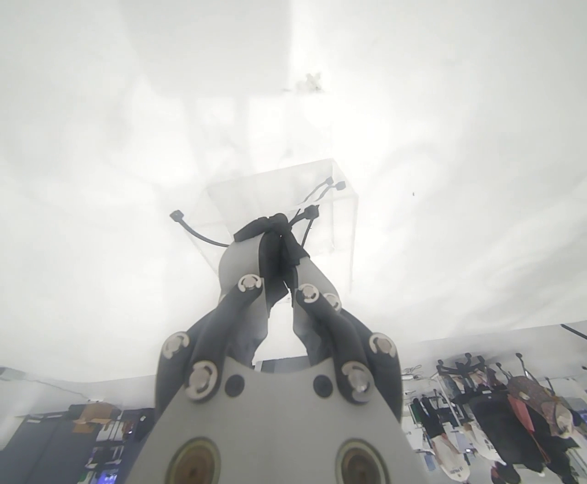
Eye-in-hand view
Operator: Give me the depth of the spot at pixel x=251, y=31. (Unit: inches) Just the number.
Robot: 3.6
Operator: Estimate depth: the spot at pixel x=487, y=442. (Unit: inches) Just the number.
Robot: 90.9
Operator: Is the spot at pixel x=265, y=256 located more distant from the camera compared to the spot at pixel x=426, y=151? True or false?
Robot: false
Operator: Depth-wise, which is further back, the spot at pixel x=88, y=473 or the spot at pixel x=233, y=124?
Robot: spot at pixel x=88, y=473
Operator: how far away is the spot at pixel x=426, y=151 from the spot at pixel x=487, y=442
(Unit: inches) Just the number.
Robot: 153.2
